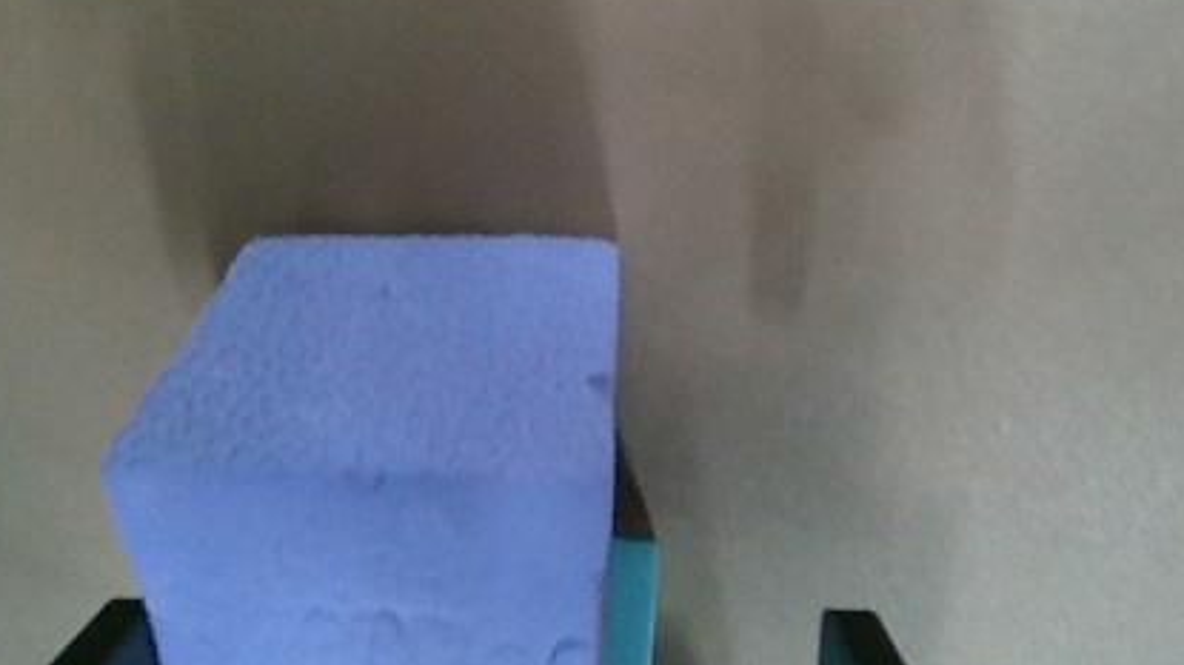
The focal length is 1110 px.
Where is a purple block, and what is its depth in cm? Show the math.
Position in the image: (363, 475)
Opposite edges: (114, 512), (607, 525)
Apparent size = sqrt((607 - 114)^2 + (525 - 512)^2) = 493 px
Real size ≈ 5.8 cm
Depth = focal length * real size / apparent size = 1110 * 5.8 / 493 = 13.1 cm
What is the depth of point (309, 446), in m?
0.127
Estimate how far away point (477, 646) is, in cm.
13.4
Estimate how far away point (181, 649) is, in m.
0.139
